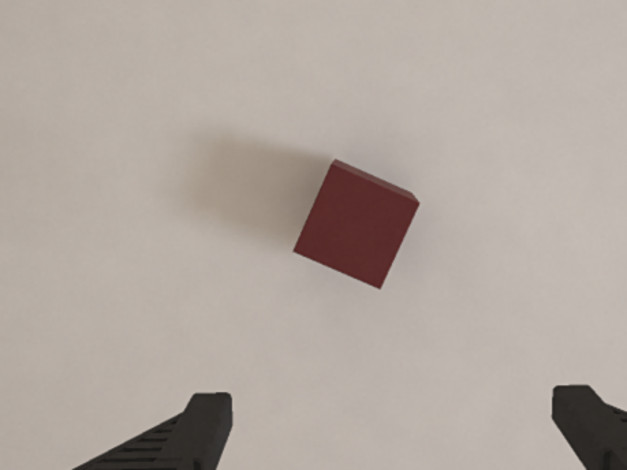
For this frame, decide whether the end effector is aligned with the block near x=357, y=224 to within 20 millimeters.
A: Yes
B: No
B

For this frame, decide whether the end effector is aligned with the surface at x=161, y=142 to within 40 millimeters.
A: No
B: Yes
A

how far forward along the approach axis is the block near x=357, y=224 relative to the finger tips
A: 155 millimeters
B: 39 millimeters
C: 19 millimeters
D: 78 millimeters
D

